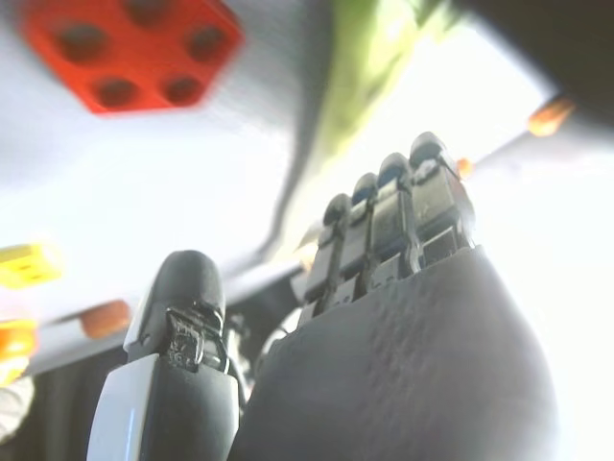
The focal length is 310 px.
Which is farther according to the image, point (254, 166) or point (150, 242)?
point (150, 242)

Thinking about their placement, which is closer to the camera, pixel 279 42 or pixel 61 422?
pixel 279 42

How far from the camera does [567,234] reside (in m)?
0.47

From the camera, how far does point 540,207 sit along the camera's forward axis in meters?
0.47

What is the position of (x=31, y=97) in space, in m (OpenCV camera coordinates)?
(-0.085, -0.041, 0.087)

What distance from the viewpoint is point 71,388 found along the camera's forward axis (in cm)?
60.4

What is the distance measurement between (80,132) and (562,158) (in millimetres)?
513

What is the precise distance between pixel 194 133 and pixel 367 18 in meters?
0.08

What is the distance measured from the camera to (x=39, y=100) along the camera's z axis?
0.09 m

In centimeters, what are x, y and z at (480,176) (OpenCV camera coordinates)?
(24.0, -9.7, 48.2)

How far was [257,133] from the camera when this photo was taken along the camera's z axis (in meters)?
0.15

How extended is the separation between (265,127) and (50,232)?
0.402 feet

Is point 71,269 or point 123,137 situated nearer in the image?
point 123,137

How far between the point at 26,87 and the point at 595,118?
503mm

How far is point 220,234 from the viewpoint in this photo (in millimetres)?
276

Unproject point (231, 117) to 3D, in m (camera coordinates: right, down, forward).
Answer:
(-0.041, -0.053, 0.135)

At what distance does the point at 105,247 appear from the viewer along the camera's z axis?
0.20 meters

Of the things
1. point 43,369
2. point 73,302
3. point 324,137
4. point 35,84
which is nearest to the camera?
point 35,84

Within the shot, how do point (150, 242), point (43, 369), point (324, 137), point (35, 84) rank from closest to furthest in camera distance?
1. point (35, 84)
2. point (324, 137)
3. point (150, 242)
4. point (43, 369)

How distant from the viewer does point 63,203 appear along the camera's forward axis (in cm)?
13.9

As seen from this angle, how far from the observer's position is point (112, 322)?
0.32 m

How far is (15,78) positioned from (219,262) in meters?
0.30

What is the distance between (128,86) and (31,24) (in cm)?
3.0
